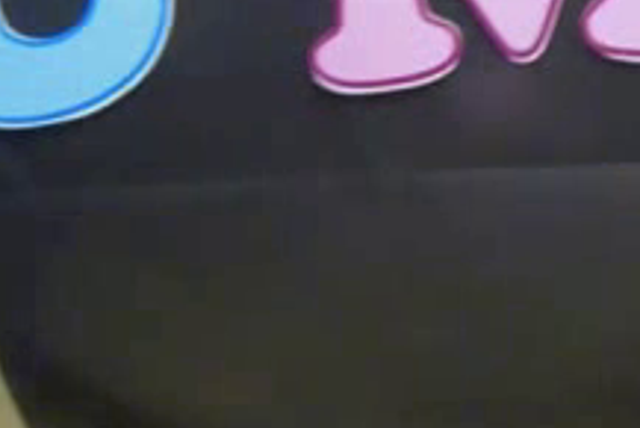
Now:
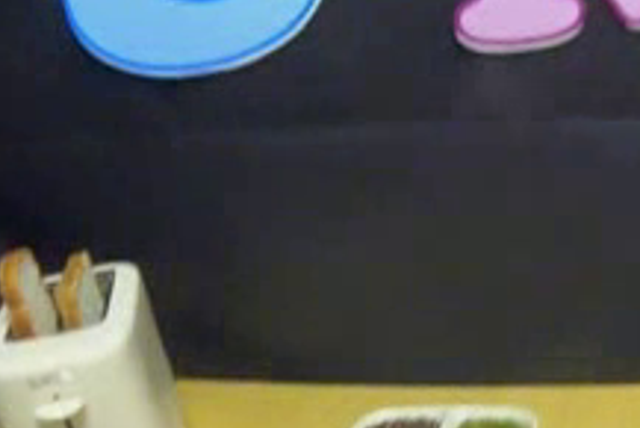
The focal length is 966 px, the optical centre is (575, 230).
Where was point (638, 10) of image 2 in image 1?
[523, 39]
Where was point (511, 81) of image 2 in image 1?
[385, 124]
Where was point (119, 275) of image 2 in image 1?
out of view
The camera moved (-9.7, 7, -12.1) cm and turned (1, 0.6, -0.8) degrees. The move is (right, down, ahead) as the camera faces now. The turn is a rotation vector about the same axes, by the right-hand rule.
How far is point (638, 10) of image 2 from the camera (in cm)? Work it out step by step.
In image 1: (523, 39)
Lens distortion: too large to triangulate
Estimated depth ≈ 80.8 cm
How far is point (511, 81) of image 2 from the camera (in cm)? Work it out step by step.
In image 1: (385, 124)
Lens distortion: too large to triangulate
Estimated depth ≈ 83.0 cm
